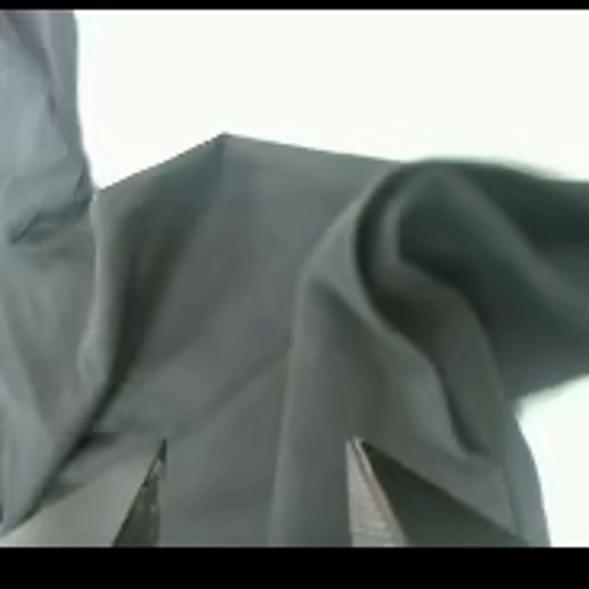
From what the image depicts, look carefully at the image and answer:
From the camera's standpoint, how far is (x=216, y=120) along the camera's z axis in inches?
11.24

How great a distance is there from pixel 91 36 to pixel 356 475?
0.797 feet

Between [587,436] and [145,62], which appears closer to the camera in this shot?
[587,436]

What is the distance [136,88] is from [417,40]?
0.141 m

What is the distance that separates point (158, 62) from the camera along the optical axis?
0.303 meters

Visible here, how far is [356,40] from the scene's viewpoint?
0.236m

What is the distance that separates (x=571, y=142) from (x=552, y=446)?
0.088m

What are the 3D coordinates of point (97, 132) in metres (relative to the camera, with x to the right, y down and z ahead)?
(-0.092, -0.076, 0.341)

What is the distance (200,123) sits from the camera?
0.293 meters

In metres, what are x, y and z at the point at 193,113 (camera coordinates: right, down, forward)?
(-0.040, -0.072, 0.294)

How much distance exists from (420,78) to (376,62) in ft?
0.055

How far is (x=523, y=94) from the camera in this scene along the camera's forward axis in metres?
0.204

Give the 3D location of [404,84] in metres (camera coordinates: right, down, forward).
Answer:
(0.033, -0.063, 0.227)

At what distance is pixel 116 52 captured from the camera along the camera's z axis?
1.049ft

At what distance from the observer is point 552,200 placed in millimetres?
201

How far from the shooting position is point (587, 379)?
0.690 feet

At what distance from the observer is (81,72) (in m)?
0.341

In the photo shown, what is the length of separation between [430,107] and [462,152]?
0.017 m

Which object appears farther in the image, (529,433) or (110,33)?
(110,33)

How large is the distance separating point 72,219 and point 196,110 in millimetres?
98

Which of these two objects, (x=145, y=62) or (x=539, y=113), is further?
(x=145, y=62)
